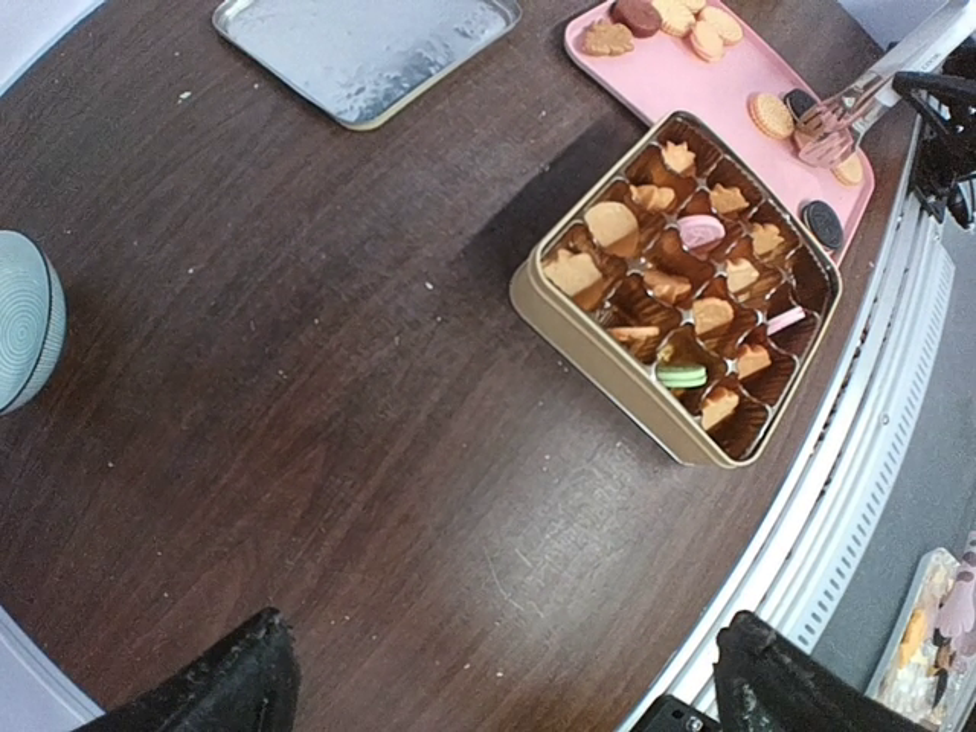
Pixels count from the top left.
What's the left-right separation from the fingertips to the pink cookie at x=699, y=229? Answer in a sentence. That's 12.5 cm to the right.
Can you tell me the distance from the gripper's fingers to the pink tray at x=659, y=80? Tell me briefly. 43.2 cm in a straight line.
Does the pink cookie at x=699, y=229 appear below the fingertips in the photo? No.
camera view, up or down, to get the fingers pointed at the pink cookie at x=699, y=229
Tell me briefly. Up from the camera's view.
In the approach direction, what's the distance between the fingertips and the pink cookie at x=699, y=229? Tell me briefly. About 26.0 cm.
